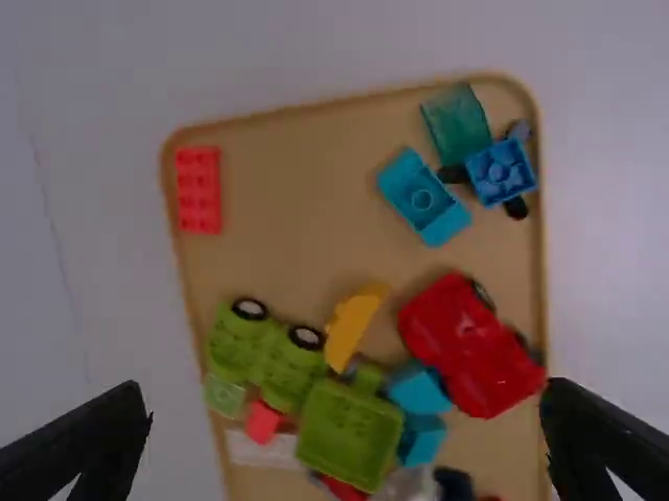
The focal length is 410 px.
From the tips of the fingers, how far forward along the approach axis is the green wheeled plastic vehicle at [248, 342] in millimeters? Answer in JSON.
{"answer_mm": 177}
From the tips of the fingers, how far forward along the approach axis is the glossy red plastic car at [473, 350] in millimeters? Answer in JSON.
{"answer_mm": 139}
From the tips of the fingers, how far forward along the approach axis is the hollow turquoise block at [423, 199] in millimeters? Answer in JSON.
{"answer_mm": 176}
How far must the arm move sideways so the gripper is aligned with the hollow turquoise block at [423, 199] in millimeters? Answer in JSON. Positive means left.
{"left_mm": -50}
